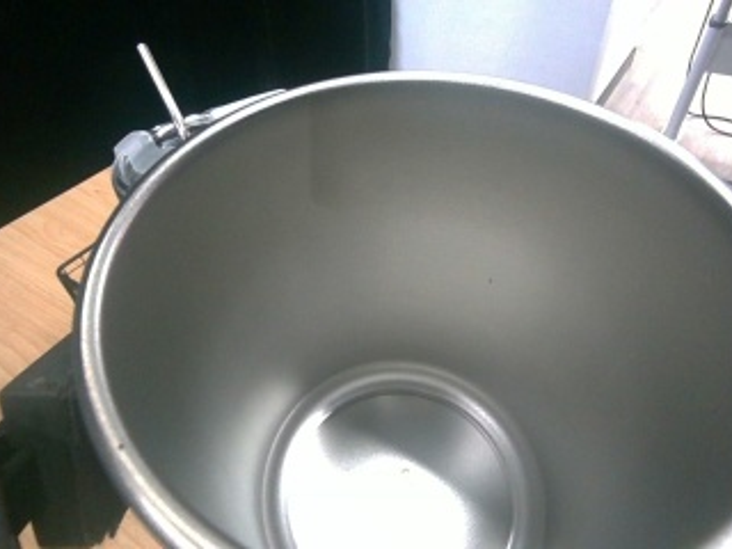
Q: How far into the scene is the spot at pixel (671, 255), counting from the camera (centimeters)? Roughly is fine. Write numbers in words.
A: Nine centimetres
Q: What is the range offset of the spot at pixel (458, 319) behind the spot at pixel (595, 261) (centimeters)? Roughly is fine. Write numbers in words.
A: Four centimetres
Q: The spot at pixel (40, 165) and the spot at pixel (458, 319): distance (centimeters)? Roughly is fine. Write numbers in words.
A: One hundred twenty centimetres
Q: i need the depth for the spot at pixel (40, 165)
Report lengths in centimeters. Roughly is fine. Write numbers in words.
A: One hundred six centimetres
Q: How far does the spot at pixel (165, 149) lie from the point of view of this shot (centimeters)? Roughly is fine. Write numbers in words.
A: Twenty-seven centimetres
Q: Checking: how far is the spot at pixel (28, 49) from my camera right now (centimeters)? Roughly is fine. Write numbers in words.
A: Ninety-seven centimetres
Q: How far is the spot at pixel (51, 78) from me, looking through this camera (centimeters)? Roughly is fine. Write numbers in words.
A: One hundred two centimetres
